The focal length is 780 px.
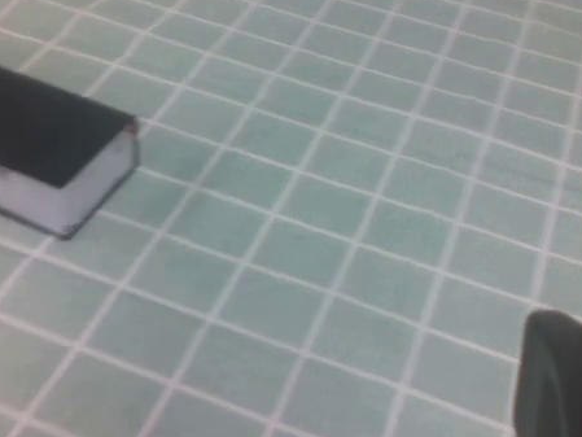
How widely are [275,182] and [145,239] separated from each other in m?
0.09

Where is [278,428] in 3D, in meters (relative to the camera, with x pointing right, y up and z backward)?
(-0.006, -0.090, -0.336)

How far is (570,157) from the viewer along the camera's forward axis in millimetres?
492

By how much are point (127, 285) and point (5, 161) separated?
0.282ft

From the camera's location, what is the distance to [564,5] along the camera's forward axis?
2.078ft

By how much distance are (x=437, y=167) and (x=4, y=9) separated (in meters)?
0.32

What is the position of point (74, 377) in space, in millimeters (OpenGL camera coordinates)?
(-95, -70, -344)

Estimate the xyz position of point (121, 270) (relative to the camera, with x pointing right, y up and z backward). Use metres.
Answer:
(-0.084, -0.026, -0.389)

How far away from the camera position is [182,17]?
0.56 metres

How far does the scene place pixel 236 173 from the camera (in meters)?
0.45

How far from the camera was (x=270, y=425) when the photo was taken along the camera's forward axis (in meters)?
0.34

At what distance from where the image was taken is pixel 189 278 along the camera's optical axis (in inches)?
15.38

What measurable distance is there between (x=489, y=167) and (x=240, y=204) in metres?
0.16

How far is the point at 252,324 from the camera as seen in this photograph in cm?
37.4

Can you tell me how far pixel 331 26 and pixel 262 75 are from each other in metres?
0.09

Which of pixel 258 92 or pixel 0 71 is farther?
pixel 258 92

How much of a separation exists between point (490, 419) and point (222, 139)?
0.734ft

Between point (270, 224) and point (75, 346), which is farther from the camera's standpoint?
point (270, 224)

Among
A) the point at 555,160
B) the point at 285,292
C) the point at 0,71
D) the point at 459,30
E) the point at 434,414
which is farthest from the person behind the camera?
the point at 459,30

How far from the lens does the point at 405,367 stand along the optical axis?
36.5 centimetres

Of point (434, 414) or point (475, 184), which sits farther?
point (475, 184)

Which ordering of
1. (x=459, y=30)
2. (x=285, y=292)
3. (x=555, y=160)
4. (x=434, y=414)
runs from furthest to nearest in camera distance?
(x=459, y=30)
(x=555, y=160)
(x=285, y=292)
(x=434, y=414)

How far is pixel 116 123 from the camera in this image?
1.371ft
